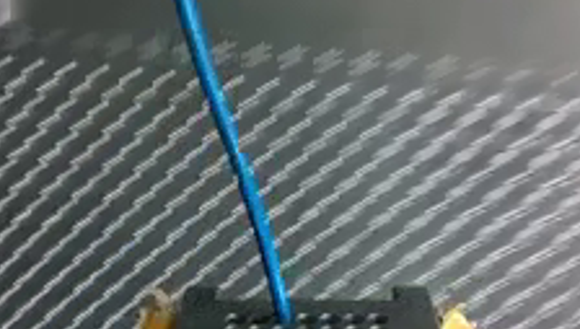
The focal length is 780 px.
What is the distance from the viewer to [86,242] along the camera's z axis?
47.9cm

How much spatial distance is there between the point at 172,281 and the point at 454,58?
211 millimetres

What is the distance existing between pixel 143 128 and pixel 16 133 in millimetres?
80

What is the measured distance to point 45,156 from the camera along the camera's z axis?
47.1 cm

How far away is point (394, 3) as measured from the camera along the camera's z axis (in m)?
0.41

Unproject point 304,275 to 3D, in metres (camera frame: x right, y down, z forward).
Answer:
(0.008, 0.066, 0.456)

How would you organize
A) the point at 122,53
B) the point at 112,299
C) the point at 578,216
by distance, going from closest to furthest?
the point at 578,216
the point at 122,53
the point at 112,299

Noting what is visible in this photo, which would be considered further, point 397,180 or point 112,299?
point 112,299

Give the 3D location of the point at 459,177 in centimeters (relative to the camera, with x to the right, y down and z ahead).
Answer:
(9.3, 0.7, 42.6)

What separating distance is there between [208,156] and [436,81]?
0.14 meters

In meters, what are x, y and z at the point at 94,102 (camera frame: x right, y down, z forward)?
(-0.113, -0.036, 0.457)

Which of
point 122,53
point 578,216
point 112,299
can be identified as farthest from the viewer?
point 112,299

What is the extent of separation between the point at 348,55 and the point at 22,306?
0.865ft

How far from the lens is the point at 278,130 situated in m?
0.44

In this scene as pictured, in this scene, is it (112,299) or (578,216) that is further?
(112,299)

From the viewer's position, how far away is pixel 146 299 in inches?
18.89

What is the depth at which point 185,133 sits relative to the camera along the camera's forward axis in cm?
45.1

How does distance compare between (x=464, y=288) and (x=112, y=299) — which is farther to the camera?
(x=112, y=299)

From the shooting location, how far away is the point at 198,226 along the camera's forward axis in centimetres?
46.2

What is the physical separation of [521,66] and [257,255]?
18.1cm

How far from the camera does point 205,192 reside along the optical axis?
0.46 m

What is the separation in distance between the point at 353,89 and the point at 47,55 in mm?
177

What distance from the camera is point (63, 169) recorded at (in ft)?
1.54
